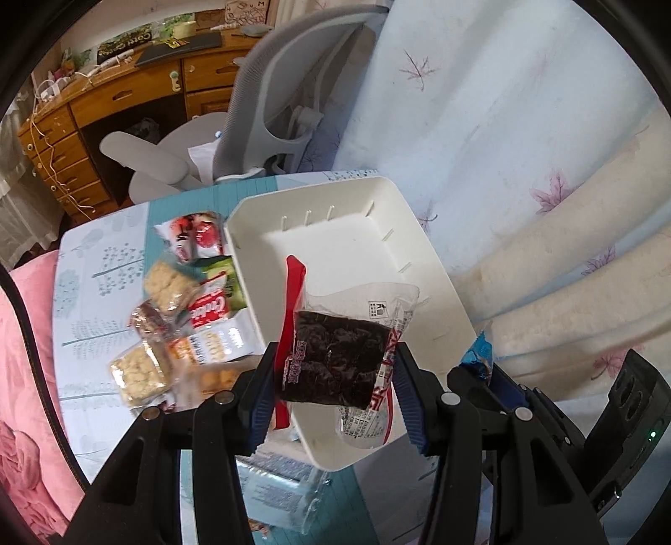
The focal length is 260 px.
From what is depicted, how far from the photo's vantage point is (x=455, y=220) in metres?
0.333

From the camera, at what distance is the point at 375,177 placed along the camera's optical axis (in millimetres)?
350

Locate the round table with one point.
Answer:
(92, 260)

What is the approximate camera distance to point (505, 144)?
0.216 m

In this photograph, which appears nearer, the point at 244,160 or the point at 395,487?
the point at 395,487

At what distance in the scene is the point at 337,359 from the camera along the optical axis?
104 millimetres

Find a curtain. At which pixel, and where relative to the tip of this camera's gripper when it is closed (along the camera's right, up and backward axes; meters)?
[524,168], offset (0.204, 0.159, -0.068)

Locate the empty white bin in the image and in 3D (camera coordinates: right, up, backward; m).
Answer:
(336,235), at (0.003, 0.077, -0.399)

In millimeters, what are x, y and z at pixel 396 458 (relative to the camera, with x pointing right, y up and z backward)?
(88, -243, -295)

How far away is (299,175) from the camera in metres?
0.430

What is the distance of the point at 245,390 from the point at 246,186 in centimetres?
39.3

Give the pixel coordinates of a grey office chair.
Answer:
(277,109)

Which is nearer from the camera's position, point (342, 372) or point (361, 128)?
point (342, 372)

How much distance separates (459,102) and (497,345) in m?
0.341

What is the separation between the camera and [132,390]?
220 millimetres

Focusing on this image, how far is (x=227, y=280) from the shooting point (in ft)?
1.008

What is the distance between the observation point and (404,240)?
37.3cm

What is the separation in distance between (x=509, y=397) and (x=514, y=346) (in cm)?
15.5

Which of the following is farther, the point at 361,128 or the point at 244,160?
the point at 244,160

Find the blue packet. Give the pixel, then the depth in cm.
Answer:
(478, 356), 14.3 cm

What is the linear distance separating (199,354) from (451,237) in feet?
1.206

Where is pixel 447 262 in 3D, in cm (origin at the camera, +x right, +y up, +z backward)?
(17.2, 3.3, -36.5)
